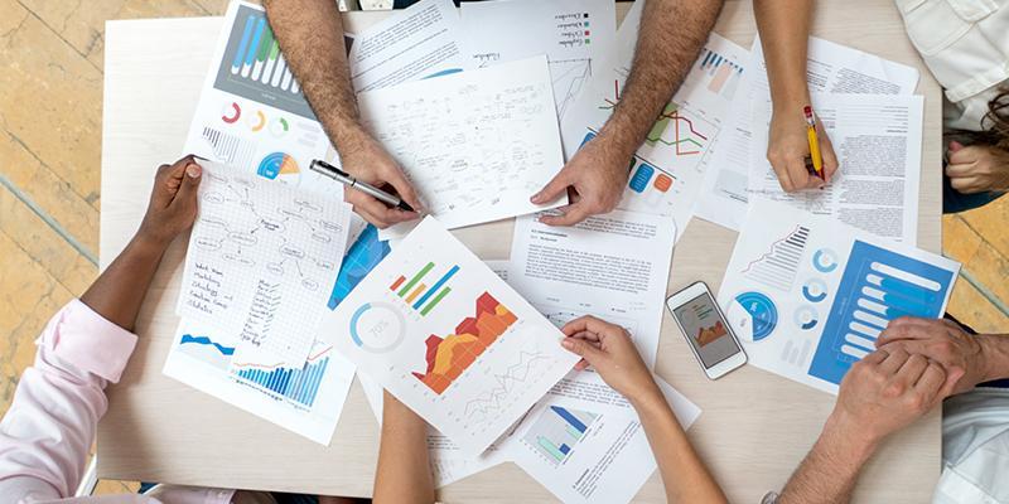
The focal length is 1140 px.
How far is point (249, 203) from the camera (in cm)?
156.5
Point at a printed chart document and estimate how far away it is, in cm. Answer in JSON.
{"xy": [448, 338], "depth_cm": 149.8}
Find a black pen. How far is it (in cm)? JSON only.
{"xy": [358, 184], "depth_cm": 150.0}
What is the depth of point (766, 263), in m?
1.510
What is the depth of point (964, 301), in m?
2.105
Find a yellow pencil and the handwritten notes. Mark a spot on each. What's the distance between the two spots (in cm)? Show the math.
Yellow pencil: pixel (814, 143), depth ~ 147.7 cm
Handwritten notes: pixel (261, 263), depth ~ 156.9 cm
Gap across the image ~ 75.1 cm
Depth gap = 156.9 - 147.7 = 9.2 cm
Total distance = sqrt(gap across the image**2 + depth gap**2) = sqrt(75.1**2 + 9.2**2) = 75.7 cm
